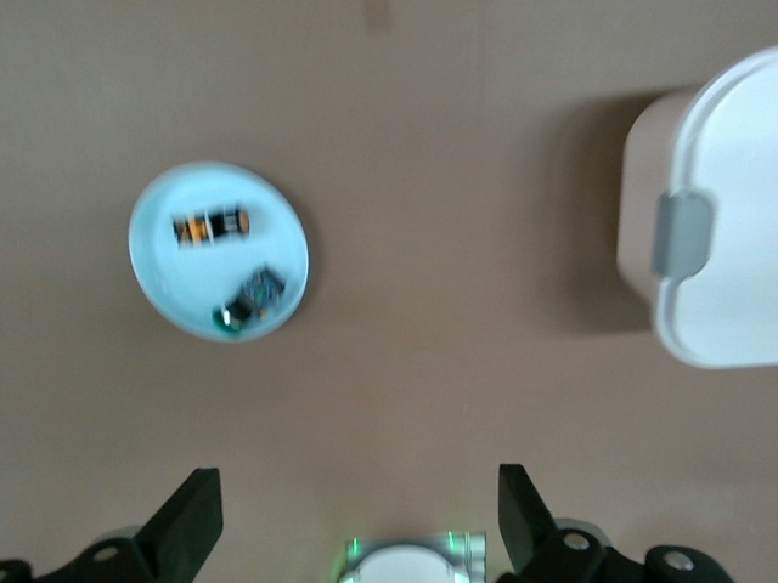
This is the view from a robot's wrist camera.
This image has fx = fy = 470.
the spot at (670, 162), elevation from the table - 0.141 meters
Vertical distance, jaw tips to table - 0.359 meters
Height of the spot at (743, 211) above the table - 0.153 meters
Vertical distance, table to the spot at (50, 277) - 0.000 meters
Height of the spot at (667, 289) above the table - 0.149 meters
